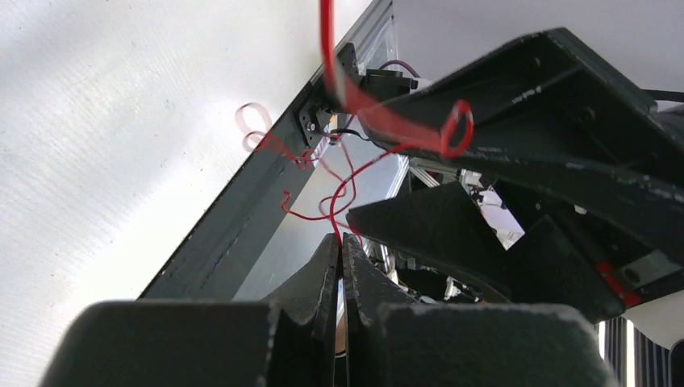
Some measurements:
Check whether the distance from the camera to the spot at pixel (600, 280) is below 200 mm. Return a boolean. true
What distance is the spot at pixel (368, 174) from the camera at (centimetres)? 83.1 cm
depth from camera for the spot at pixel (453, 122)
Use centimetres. 12.7 cm
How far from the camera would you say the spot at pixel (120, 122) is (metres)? 0.278 m
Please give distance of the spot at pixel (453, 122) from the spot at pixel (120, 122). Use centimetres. 27.0 cm
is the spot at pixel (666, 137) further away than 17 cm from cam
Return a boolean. false
